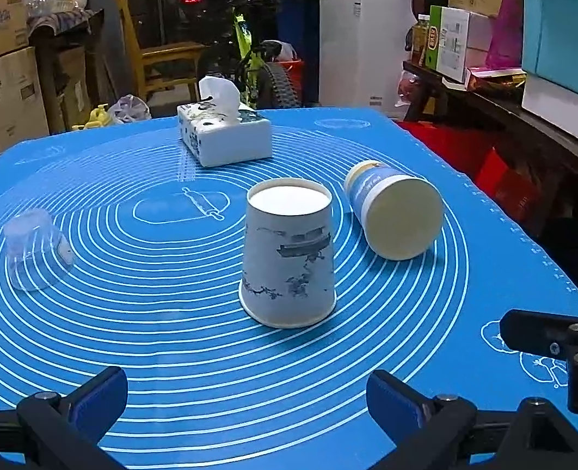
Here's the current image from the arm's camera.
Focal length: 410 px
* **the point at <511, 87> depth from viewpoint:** 85.1 cm
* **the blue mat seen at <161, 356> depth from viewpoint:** 22.9 cm
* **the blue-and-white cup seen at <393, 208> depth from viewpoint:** 29.8 cm
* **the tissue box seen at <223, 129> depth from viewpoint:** 44.9 cm
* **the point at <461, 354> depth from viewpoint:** 23.5 cm
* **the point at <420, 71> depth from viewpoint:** 120.6 cm
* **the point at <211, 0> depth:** 142.3 cm
